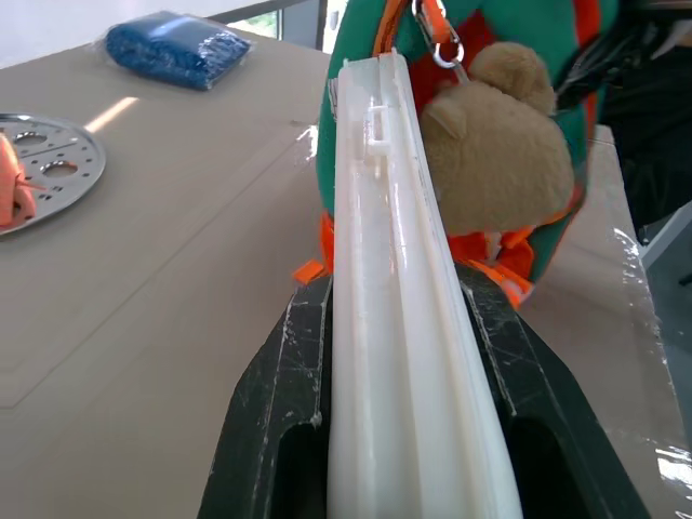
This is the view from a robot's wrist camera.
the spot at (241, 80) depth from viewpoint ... 602 mm
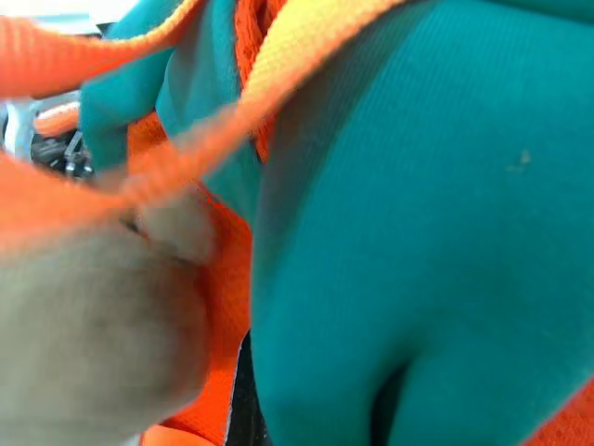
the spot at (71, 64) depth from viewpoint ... 88 mm
